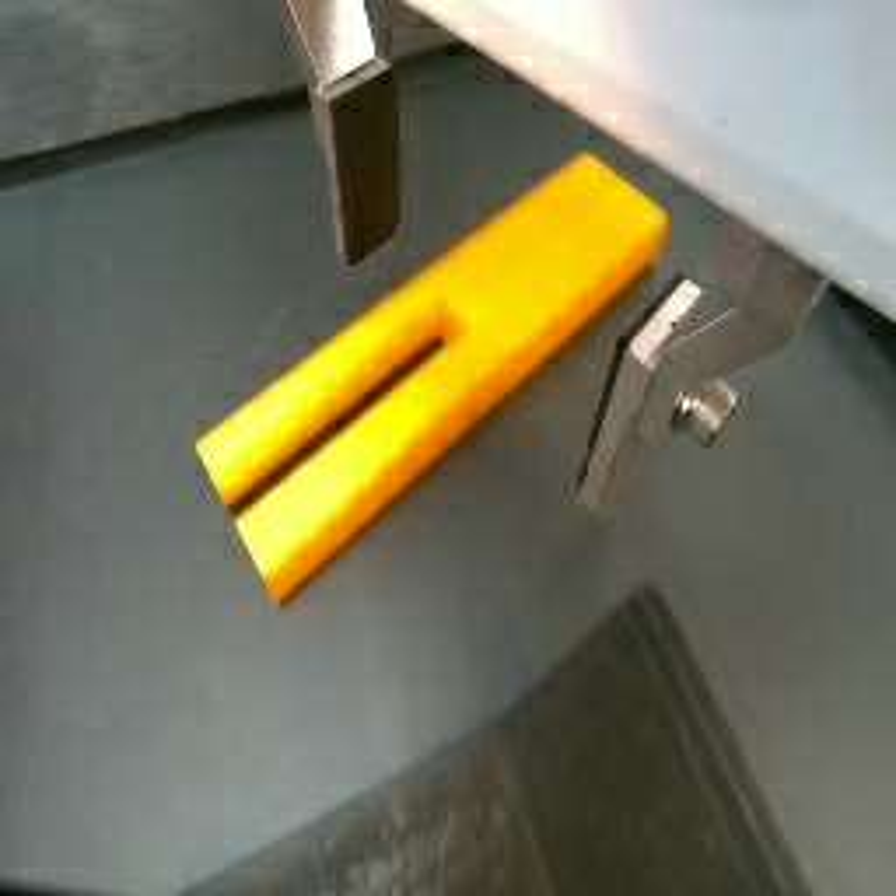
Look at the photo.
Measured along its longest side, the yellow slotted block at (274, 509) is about 5.7 inches.
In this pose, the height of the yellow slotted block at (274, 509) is 0.6 inches.
